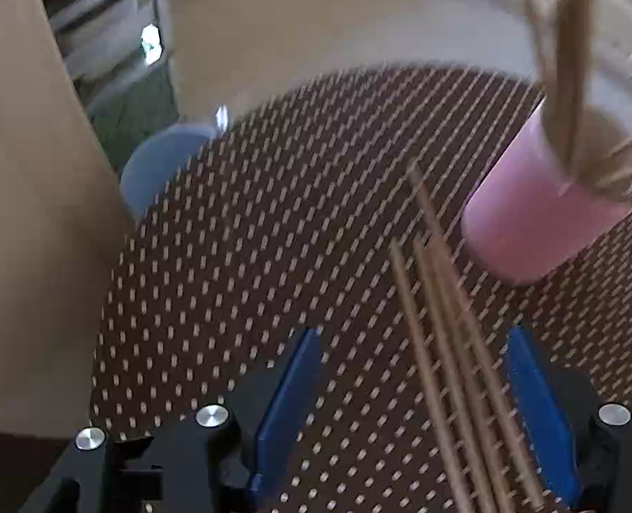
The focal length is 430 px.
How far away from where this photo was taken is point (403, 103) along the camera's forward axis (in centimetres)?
32.3

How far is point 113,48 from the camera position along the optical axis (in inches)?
27.29

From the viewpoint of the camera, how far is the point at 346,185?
0.947ft

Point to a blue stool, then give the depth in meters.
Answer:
(157, 161), 0.837 meters

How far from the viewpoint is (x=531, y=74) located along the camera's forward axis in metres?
1.31

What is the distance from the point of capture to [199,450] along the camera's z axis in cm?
7.2

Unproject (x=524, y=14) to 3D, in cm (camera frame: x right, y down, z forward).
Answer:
(82.4, -101.4, 144.2)

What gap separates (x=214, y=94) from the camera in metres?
1.17

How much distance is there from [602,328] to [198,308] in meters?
0.27

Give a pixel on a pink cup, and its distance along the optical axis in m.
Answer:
(541, 225), 0.209 m

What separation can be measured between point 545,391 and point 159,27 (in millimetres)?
877

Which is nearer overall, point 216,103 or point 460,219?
point 460,219

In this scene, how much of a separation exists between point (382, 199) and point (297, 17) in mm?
1292

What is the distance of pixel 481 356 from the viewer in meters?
0.24

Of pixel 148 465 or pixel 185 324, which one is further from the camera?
pixel 185 324

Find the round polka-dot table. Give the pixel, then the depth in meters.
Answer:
(283, 239), 0.269 meters

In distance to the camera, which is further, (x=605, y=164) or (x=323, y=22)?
(x=323, y=22)

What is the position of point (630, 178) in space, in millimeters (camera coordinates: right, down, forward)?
(161, -39, 179)

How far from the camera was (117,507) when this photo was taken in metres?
0.06

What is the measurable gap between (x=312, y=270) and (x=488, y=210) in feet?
0.37
